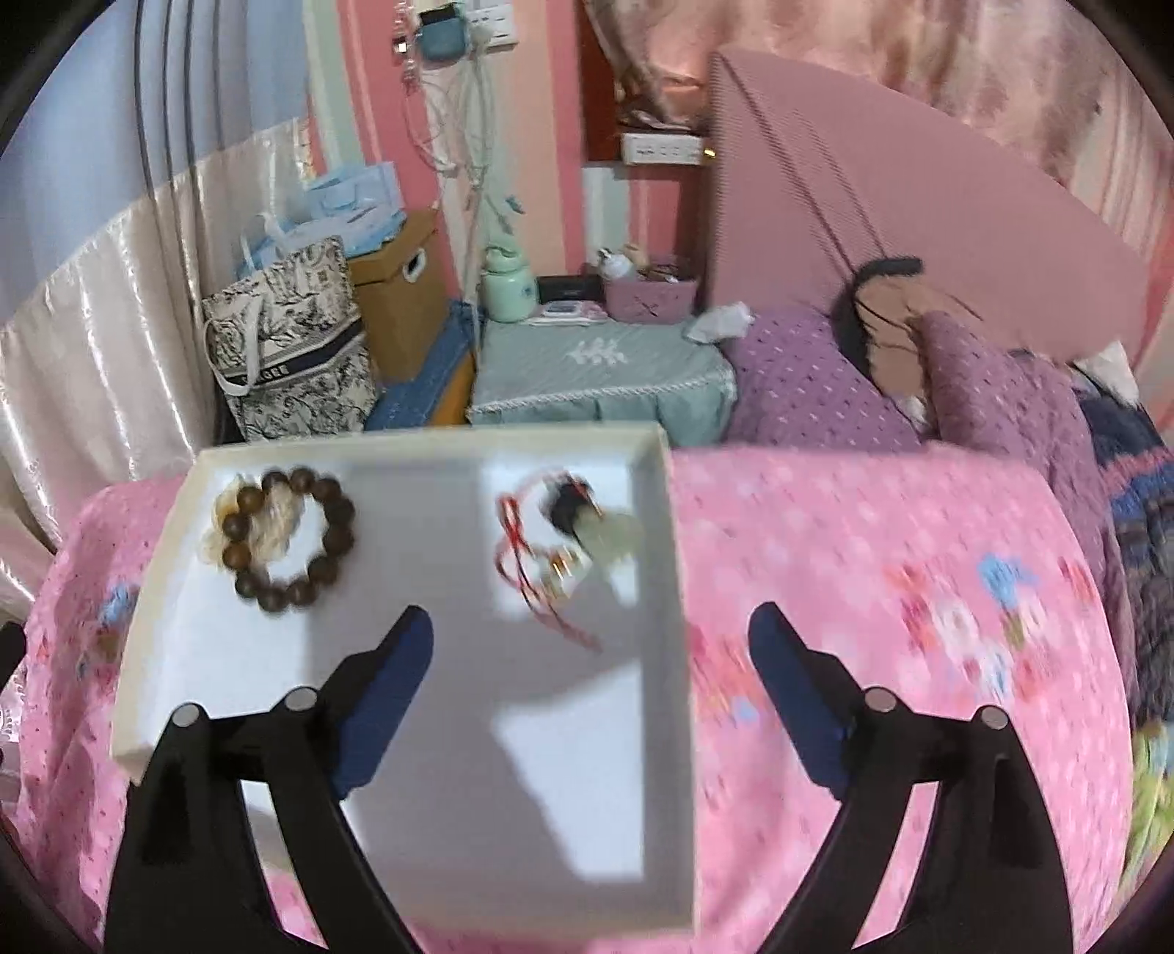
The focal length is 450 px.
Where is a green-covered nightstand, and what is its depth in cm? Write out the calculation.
Position in the image: (595, 376)
Edge pixels: (478, 364), (736, 390)
Size in pixels = sqrt((736 - 478)**2 + (390 - 364)**2) = 259 px
Physical size ~ 46.8 cm
Depth = focal length * physical size / size in pixels = 450 * 46.8 / 259 = 81.3 cm
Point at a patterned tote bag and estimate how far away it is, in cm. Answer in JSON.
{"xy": [293, 346], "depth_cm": 52.7}
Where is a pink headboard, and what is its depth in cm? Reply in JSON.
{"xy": [916, 192], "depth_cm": 58.8}
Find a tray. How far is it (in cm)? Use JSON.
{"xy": [411, 732], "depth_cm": 17.5}
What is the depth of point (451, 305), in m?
0.940
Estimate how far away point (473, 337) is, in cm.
90.8
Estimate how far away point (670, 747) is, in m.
0.161
